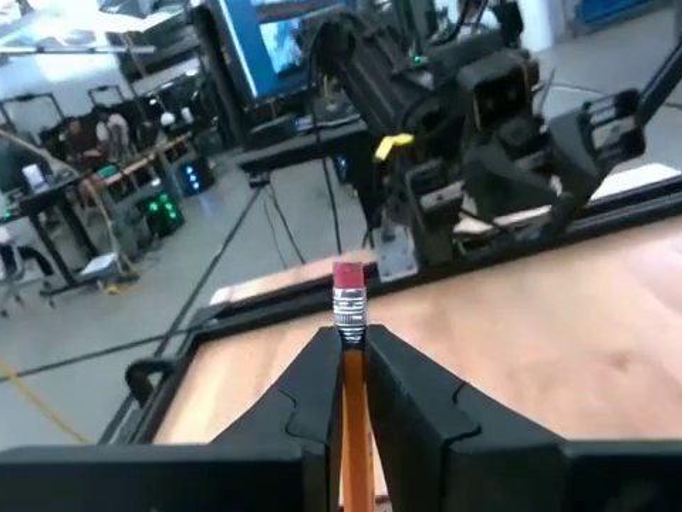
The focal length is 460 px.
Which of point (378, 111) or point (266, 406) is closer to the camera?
point (266, 406)

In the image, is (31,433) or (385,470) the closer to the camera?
(385,470)

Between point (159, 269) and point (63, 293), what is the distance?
1.060 metres

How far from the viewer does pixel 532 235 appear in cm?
59.8

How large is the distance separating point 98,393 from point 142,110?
3.800 m

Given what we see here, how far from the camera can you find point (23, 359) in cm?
292.9

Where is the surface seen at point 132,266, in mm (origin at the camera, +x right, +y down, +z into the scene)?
(-1910, 97, 4067)

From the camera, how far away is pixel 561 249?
586 mm

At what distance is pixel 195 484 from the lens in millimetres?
35

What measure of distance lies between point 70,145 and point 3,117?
1.028m

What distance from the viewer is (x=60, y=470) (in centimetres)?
3.4

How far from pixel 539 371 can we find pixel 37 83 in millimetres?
5766

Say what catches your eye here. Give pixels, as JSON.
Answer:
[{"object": "pencil", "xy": [350, 373]}]

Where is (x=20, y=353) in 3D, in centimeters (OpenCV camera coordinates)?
(-226.6, 68.8, 305.0)

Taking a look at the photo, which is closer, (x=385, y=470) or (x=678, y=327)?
(x=385, y=470)

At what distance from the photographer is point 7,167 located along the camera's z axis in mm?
3549

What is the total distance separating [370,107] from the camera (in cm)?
58.0

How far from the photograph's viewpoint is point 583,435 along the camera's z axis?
0.347 m
